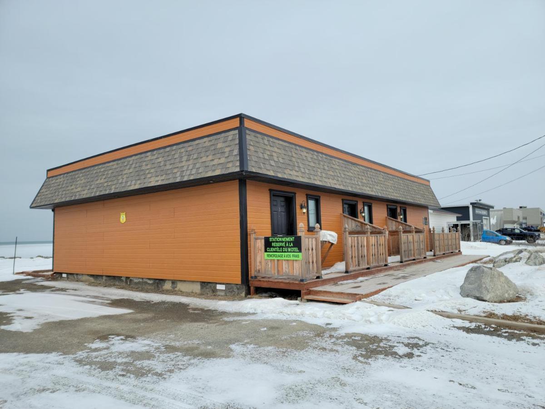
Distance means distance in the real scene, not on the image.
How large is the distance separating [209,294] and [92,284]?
639cm

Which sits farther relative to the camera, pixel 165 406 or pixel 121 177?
pixel 121 177

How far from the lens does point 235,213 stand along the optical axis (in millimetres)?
10188

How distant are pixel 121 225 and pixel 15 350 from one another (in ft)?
27.3

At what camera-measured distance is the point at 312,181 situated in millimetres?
11719

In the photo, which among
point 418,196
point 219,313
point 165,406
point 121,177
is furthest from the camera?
point 418,196

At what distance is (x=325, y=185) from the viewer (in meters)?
12.3

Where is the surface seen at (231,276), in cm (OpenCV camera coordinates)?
(-115, 203, 1026)

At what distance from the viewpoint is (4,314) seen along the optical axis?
339 inches

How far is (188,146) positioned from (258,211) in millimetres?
3117

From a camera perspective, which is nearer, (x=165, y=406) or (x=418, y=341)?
(x=165, y=406)

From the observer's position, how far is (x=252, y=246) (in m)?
9.99

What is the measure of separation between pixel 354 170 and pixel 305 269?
7193 mm

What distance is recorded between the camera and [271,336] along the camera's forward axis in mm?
6039

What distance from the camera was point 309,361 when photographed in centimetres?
475

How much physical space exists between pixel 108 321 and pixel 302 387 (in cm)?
541

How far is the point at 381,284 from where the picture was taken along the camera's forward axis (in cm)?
929

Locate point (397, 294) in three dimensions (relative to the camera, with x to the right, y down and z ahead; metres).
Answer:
(2.82, 2.04, 8.27)

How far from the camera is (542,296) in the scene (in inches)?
281

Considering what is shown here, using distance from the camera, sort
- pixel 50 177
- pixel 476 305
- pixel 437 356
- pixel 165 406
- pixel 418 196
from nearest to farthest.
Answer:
pixel 165 406, pixel 437 356, pixel 476 305, pixel 50 177, pixel 418 196

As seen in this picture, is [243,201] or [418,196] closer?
[243,201]

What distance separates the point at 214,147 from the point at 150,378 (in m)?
7.24

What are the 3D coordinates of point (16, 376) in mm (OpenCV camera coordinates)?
(-3166, 2128, 4520)
